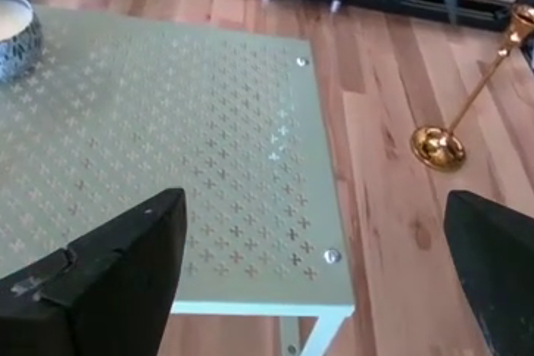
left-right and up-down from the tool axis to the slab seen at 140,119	9.9 cm to the left; 4.0 cm down
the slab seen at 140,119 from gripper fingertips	22.7 cm
